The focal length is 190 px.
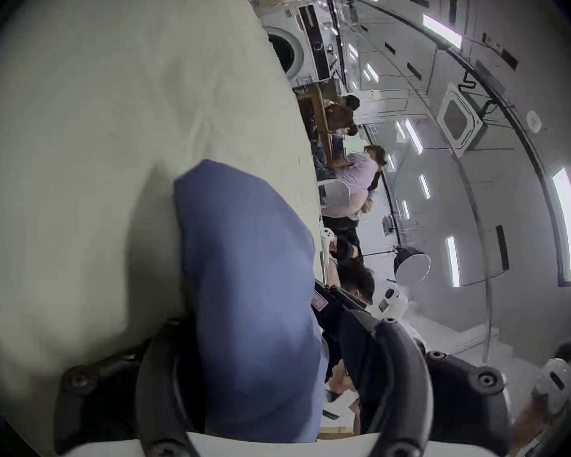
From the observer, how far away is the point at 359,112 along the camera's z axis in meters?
5.593

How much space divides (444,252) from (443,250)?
69 millimetres

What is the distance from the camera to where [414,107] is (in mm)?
5002

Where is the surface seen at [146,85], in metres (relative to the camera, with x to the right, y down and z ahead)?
(-0.064, -0.067, 0.054)

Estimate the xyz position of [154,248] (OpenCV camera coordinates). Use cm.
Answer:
(-5.3, 0.8, 6.5)

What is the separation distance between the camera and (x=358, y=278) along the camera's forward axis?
35.62 inches

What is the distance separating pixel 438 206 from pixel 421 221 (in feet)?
3.104

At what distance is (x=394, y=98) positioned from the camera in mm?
4897

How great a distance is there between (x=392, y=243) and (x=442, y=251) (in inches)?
90.40

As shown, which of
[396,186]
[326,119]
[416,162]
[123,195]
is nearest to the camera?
[123,195]

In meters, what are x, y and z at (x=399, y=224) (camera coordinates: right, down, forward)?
(4.650, -0.178, 6.832)

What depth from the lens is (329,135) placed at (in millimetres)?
1590

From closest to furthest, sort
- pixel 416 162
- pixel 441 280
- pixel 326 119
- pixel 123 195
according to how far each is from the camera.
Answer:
pixel 123 195
pixel 326 119
pixel 441 280
pixel 416 162

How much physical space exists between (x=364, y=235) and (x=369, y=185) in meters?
6.432

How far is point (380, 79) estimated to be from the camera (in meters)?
5.277

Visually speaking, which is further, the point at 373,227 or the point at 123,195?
the point at 373,227

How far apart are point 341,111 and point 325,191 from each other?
735 mm

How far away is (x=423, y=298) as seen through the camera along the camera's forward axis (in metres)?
5.392

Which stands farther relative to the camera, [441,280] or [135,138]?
[441,280]

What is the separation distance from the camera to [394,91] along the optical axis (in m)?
4.886

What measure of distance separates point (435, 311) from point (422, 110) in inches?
290.27

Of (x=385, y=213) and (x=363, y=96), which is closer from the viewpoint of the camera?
(x=363, y=96)

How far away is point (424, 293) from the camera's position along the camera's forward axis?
5.430 m
